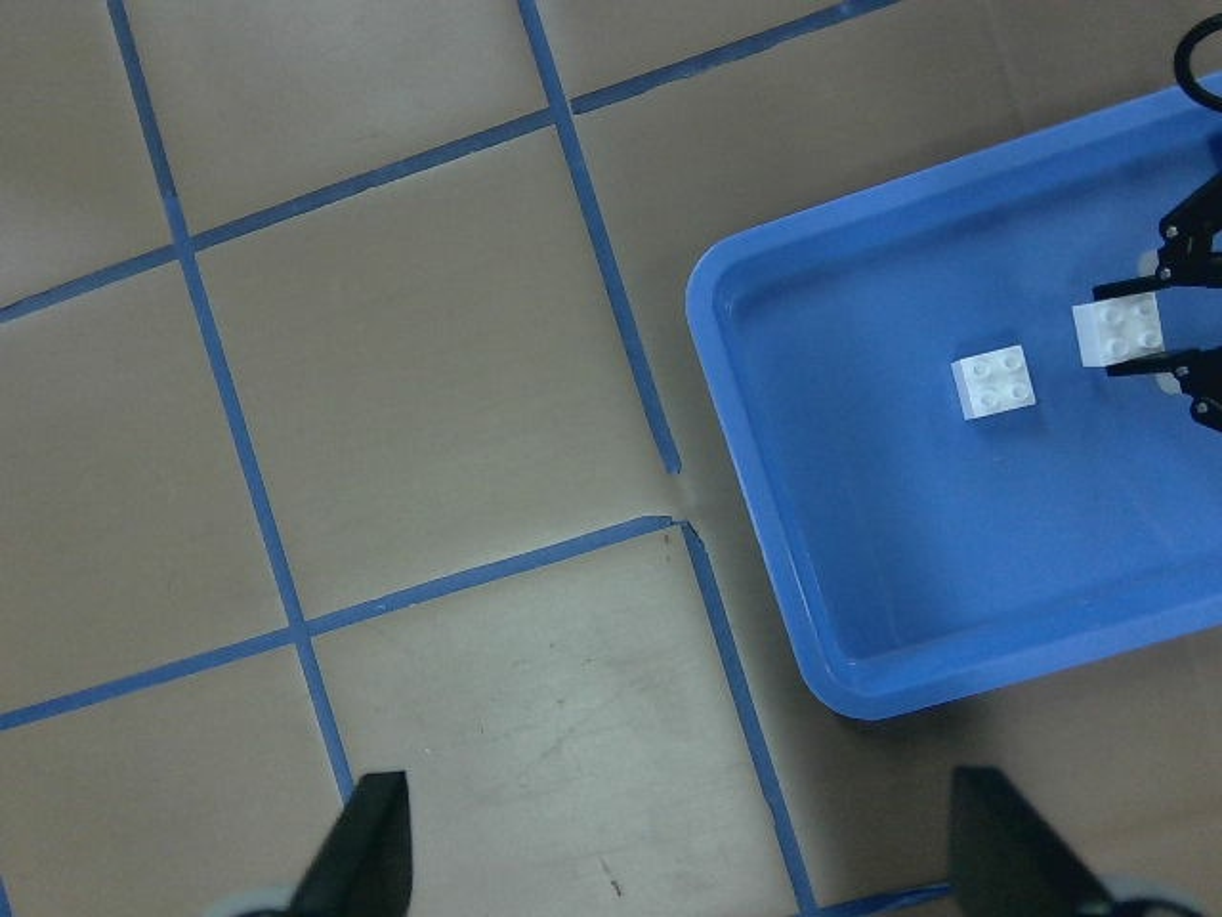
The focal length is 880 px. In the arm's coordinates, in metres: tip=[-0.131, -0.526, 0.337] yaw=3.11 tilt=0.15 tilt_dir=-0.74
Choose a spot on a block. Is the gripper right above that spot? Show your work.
Block: pixel (990, 381)
Going straight down, the gripper lands at: (707, 556)
Offset right in the picture ≈ 0.150 m
Offset up in the picture ≈ 0.095 m
Picture right, in the arm's axes = (cos(yaw), sin(yaw)) = (cos(3.11), sin(3.11)) = (-1.000, 0.032)
Picture up, in the arm's axes = (-sin(yaw), cos(yaw)) = (-0.032, -1.000)
Move = offset right * picture right + offset up * picture up = 0.150 * (-1.000, 0.032) + 0.095 * (-0.032, -1.000) = (-0.153, -0.090) m
New position = tip + move = (-0.131, -0.526) + (-0.153, -0.090) = (-0.284, -0.616) m
Distance to move = sqrt((-0.153)^2 + (-0.090)^2) = 0.178 m
Lined up (within 0.02 m)? 0.178 >= 0.02, so no
